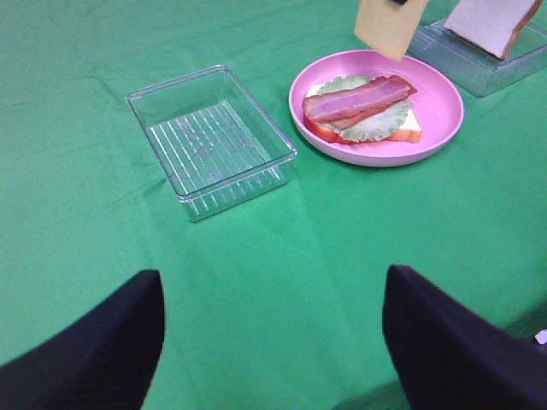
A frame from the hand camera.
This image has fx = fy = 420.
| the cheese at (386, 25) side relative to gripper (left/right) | Right. |
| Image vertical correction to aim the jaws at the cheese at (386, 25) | Up. |
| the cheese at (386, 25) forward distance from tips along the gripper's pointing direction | 41.9 cm. |
